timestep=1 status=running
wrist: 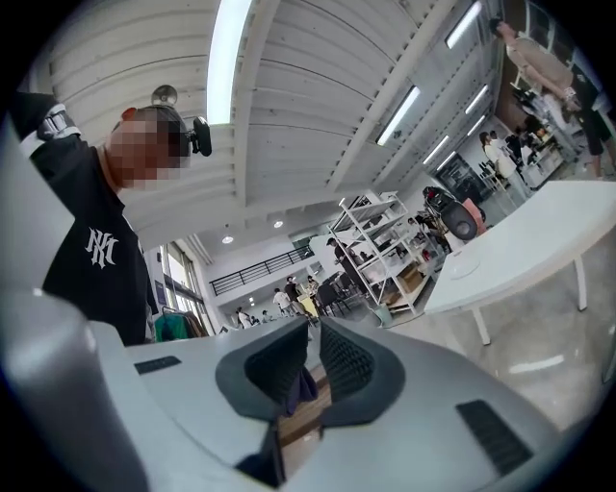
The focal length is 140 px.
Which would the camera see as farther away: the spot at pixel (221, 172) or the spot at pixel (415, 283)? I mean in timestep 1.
the spot at pixel (415, 283)
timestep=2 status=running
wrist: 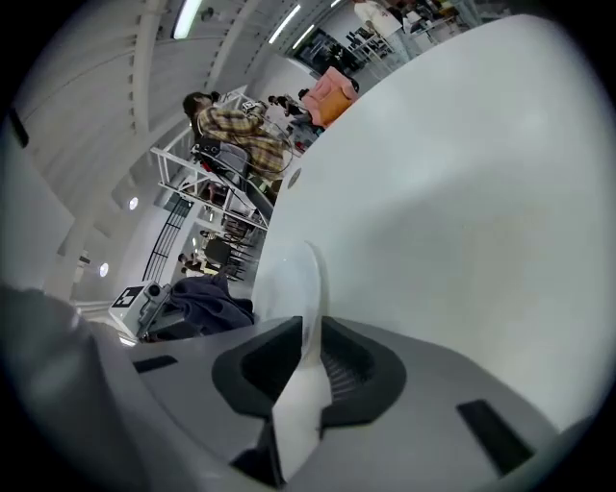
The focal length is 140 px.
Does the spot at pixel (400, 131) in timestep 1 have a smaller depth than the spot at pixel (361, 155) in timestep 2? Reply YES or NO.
NO
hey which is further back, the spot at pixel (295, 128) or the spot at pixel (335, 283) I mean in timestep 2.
the spot at pixel (295, 128)
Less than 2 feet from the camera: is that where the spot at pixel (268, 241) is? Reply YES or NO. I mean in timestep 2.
YES
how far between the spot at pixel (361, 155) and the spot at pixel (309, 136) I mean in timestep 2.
11.0 feet
